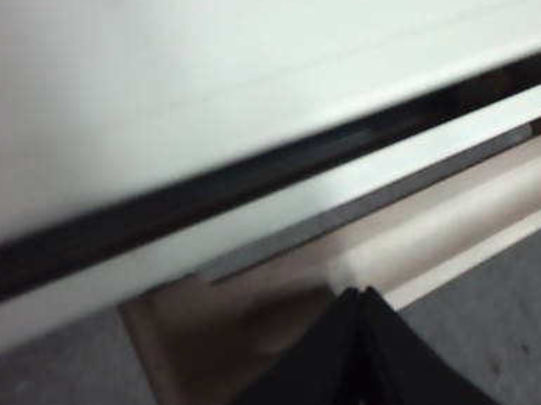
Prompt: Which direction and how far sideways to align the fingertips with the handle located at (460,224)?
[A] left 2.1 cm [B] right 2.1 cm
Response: B

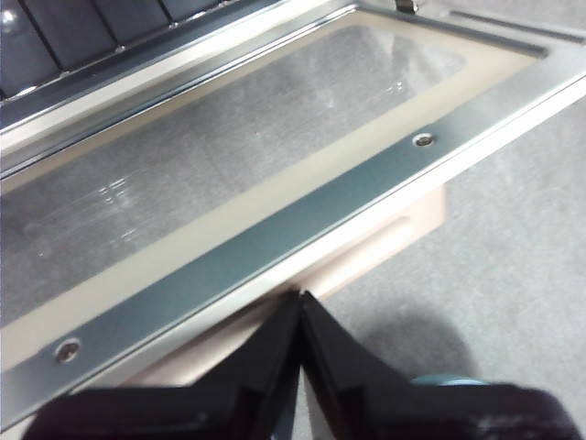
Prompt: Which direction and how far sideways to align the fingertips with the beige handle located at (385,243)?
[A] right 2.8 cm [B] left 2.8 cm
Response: A

